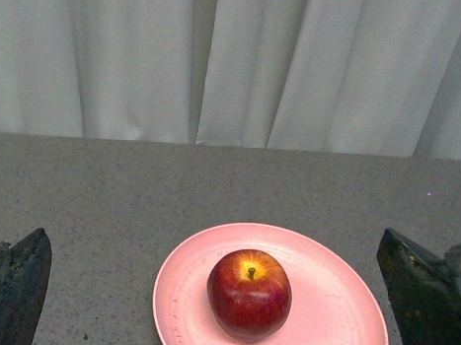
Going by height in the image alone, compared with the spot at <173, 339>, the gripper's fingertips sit higher.
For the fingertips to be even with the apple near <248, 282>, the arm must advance 17 cm.
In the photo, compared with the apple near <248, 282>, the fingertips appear higher.
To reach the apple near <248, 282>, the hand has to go right.
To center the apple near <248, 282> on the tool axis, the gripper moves 6 cm to the right and 20 cm down.
